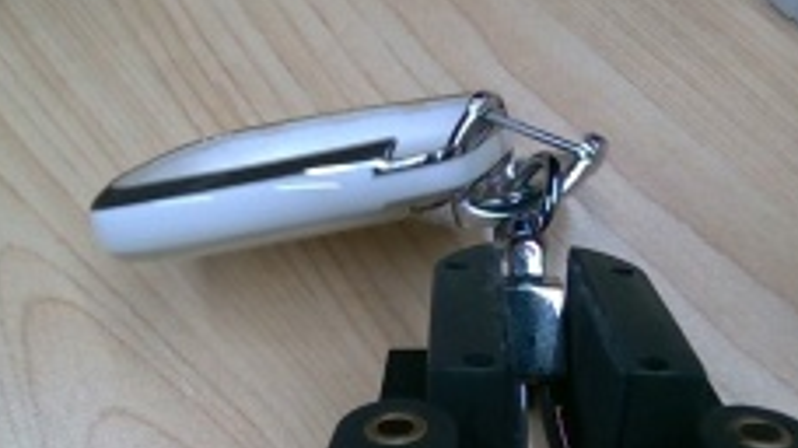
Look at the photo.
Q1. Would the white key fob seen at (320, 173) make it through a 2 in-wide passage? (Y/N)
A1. Y

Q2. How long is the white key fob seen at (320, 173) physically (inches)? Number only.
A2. 2.9

